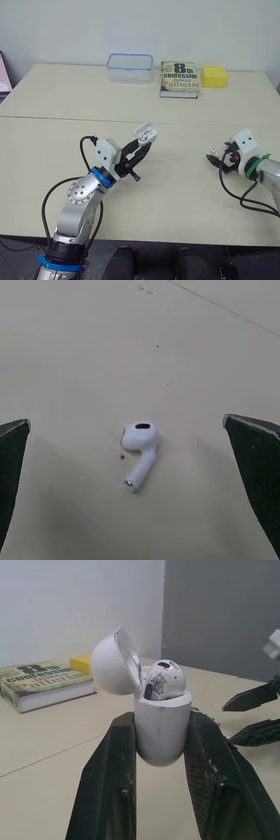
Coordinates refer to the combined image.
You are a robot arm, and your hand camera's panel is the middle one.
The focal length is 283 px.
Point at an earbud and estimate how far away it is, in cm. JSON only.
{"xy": [140, 448], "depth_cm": 13.3}
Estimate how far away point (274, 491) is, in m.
0.07
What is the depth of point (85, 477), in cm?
12.4
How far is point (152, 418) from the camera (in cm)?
14.5
